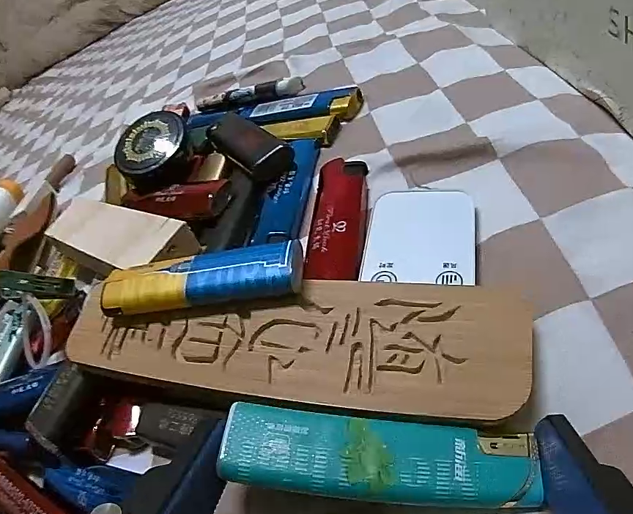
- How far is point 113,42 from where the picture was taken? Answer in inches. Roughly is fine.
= 30
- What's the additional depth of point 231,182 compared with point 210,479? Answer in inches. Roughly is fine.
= 5
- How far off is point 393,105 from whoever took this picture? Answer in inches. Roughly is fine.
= 9
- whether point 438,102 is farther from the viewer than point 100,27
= No.
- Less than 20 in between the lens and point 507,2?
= Yes.
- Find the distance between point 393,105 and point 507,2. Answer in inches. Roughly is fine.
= 4
